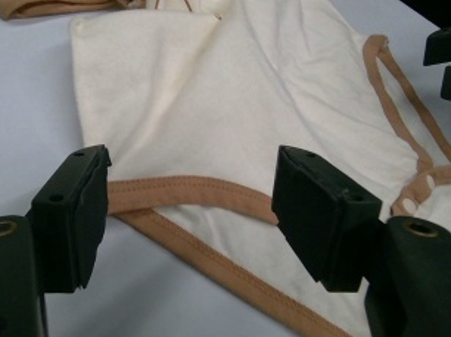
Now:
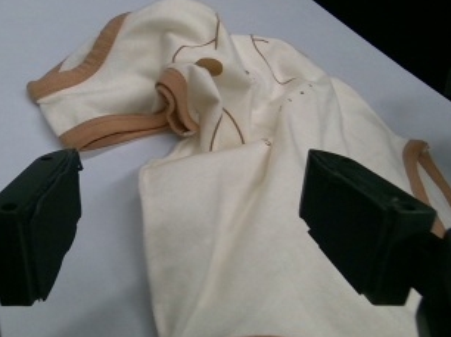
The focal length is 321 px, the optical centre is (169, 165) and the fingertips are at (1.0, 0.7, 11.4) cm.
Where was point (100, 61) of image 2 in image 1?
out of view
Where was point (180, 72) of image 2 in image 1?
out of view
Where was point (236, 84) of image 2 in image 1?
out of view
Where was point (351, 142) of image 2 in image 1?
[310, 33]
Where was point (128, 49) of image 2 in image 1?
out of view
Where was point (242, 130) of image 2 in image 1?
[190, 0]
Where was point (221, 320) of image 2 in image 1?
[157, 155]
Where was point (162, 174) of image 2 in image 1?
[97, 22]
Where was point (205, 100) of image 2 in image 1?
out of view
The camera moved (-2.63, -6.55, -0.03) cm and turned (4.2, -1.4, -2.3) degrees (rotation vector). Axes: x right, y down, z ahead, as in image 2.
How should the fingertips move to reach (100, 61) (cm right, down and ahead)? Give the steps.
Match in image 1: out of view, so can't triangulate
Depth ~ 20.2 cm
Right of the camera = (x - centre x) * depth / focal length = (100 - 169) * 20.2 / 321 = -4.3 cm
Down from the camera = (y - centre y) * depth / focal length = (61 - 165) * 20.2 / 321 = -6.5 cm
From the fingertips = (right, down, depth) - fingertips = (-4.3, -6.5, 20.2) - (1.0, 0.7, 11.4) = (-5.3, -7.2, 8.8) cm
Would closing now pinch that exact spot? no
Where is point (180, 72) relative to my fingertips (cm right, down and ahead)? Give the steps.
Match in image 1: out of view, so can't triangulate
Depth ~ 18.3 cm
Right of the camera = (x - centre x) * depth / focal length = (180 - 169) * 18.3 / 321 = 0.6 cm
Down from the camera = (y - centre y) * depth / focal length = (72 - 165) * 18.3 / 321 = -5.3 cm
From the fingertips = (right, down, depth) - fingertips = (0.6, -5.3, 18.3) - (1.0, 0.7, 11.4) = (-0.4, -6.0, 6.9) cm
Would closing now pinch that exact spot? no
